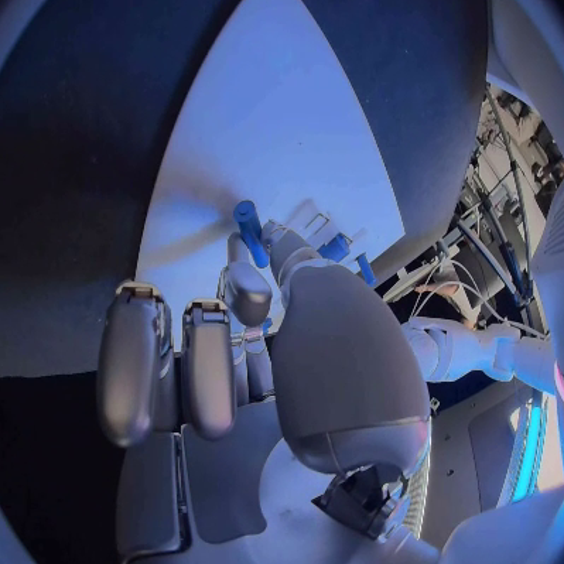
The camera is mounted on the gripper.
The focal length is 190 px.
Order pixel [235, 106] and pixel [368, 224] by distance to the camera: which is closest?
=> Looking at pixel [235, 106] and pixel [368, 224], the camera sits closer to pixel [235, 106].
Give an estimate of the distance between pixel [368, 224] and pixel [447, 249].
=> The distance from pixel [368, 224] to pixel [447, 249] is 127.5 cm.
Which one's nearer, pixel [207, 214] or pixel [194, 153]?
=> Of pixel [194, 153] and pixel [207, 214], the one nearer the lens is pixel [194, 153].
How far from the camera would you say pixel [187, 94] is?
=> Pixel [187, 94] sits 6.1 cm from the camera.
